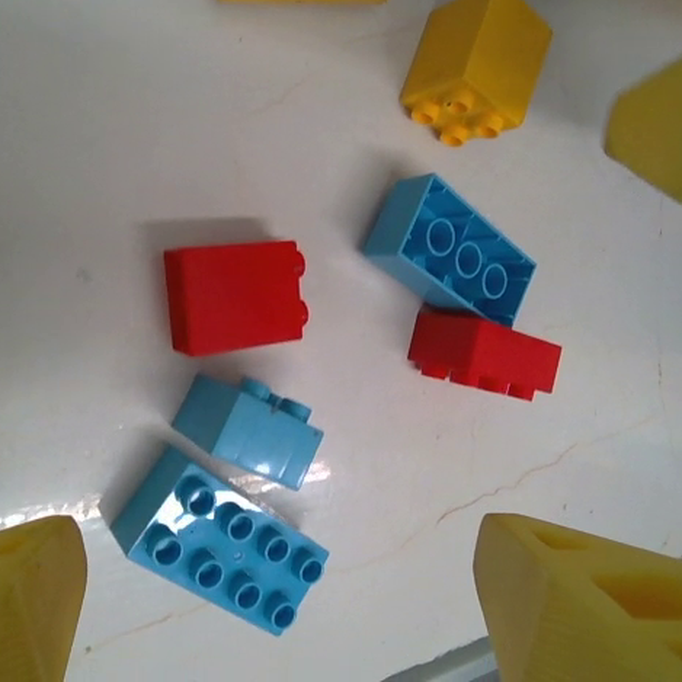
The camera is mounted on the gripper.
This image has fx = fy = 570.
<question>Suppose the small blue brick located at <247, 431> is dragged straight away from the upturned blue brick located at <451, 252>. Which way does it move in the camera's view, right or left?</question>
<answer>left</answer>
<question>If a level laser beam moves downward across the image from its top, which of the eight-stud blue brick located at <218, 553> or the upturned blue brick located at <451, 252> does it cross first?</question>
<answer>the upturned blue brick</answer>
<question>To swap the upturned blue brick located at <451, 252> and the small blue brick located at <247, 431>, which way should someone at the camera slide the small blue brick located at <247, 431>, right or left?</question>
<answer>right</answer>
<question>If you swept your gaze across the photo from one side edge to the other, which edge, right or left, should you start from to reach the red brick located at <236, 295> as late as possible?</question>
<answer>right</answer>
<question>If crop_x is updated from the yellow brick located at <476, 64>'s center x to the eight-stud blue brick located at <218, 553>'s center x, does the crop move toward the left or right?</question>
<answer>left</answer>
